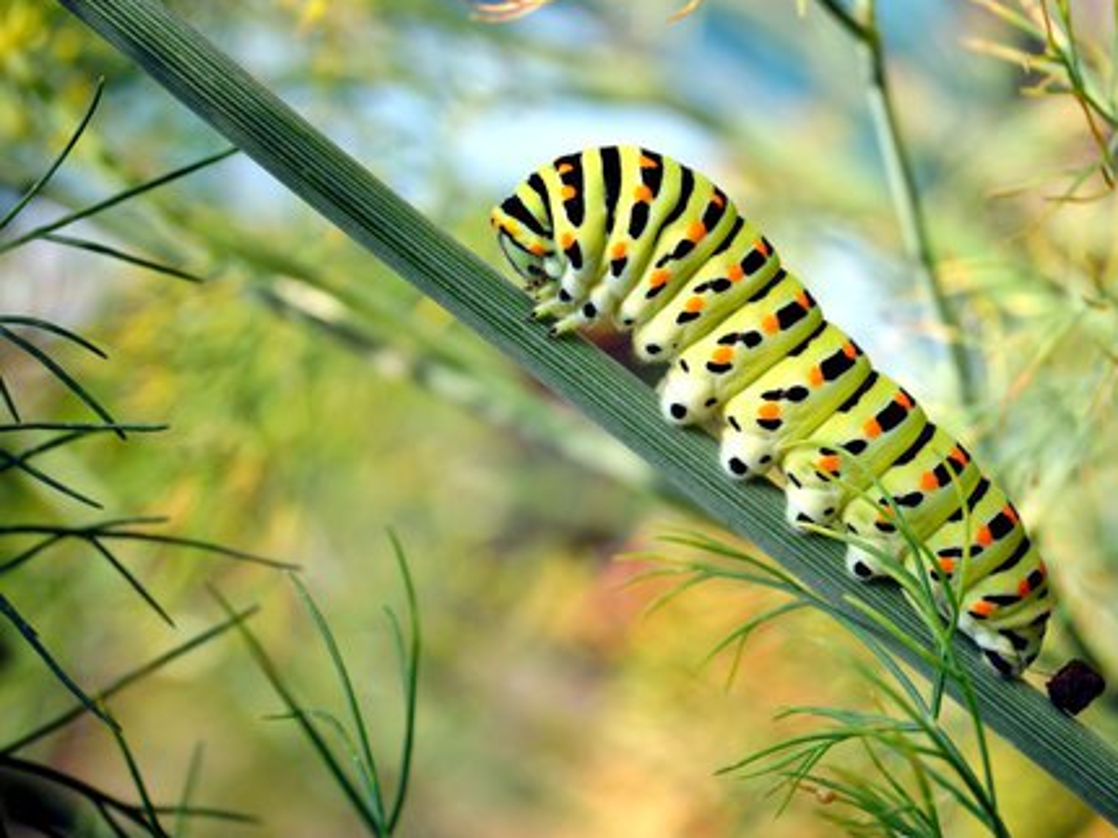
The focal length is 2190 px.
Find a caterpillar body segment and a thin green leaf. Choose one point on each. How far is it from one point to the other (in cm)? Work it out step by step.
Caterpillar body segment: pixel (773, 381), depth ≈ 13.0 cm
Thin green leaf: pixel (123, 256), depth ≈ 12.3 cm
Gap across the image ≈ 3.7 cm
Depth gap = 13.0 − 12.3 = 0.7 cm
Straight-line distance = √(gap across the image² + depth gap²) = √(3.7² + 0.7²) = 3.8 cm
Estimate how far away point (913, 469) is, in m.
0.130
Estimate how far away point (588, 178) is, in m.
0.128
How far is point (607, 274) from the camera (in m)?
0.128
